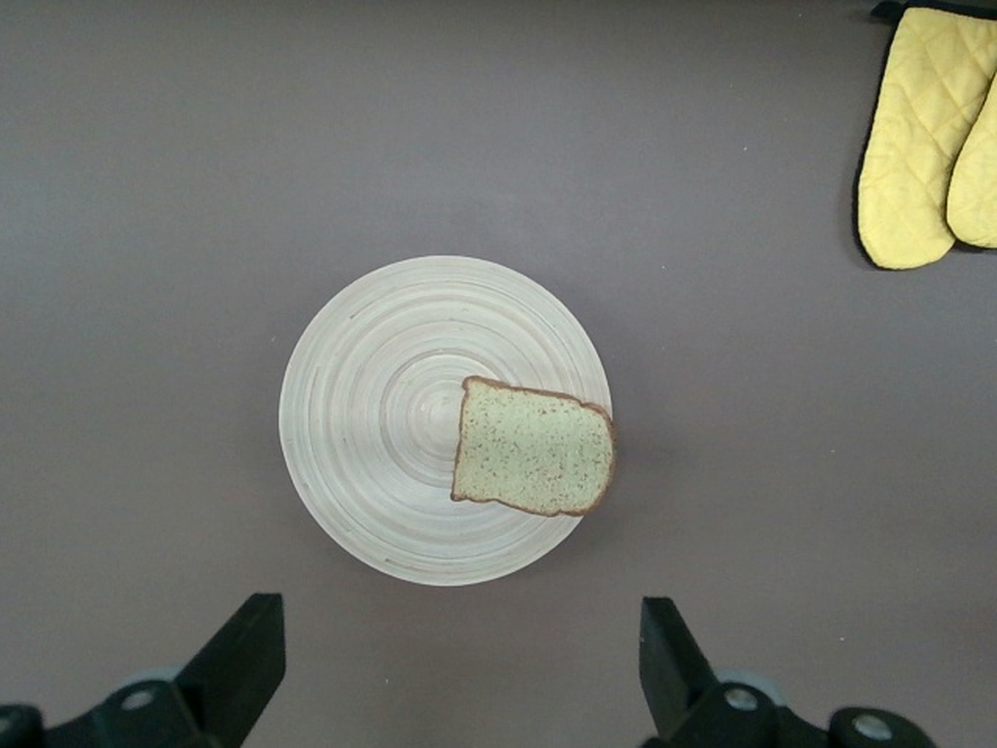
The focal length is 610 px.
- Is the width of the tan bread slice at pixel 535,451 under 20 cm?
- yes
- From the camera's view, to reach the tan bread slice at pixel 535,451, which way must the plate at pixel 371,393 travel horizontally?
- right
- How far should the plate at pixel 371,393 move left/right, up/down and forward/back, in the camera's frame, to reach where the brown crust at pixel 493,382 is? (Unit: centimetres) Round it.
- right: 11 cm, up: 1 cm, back: 1 cm
